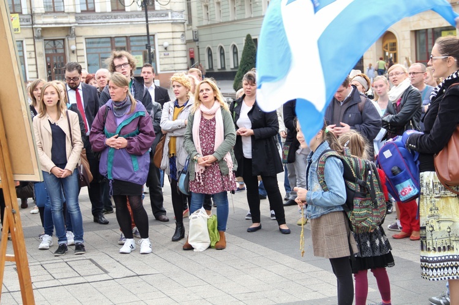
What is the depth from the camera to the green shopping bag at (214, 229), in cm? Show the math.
Edge pixels: (210, 215), (214, 247)
True span across the line of sight ≈ 38.2 cm
Span in the image = √((214 - 210)² + (247 - 215)²) = 32 px
Focal length ≈ 620 px
Distance from the camera = focal length × true span / span in the image = 620 × 38.2 / 32 = 740.1 cm
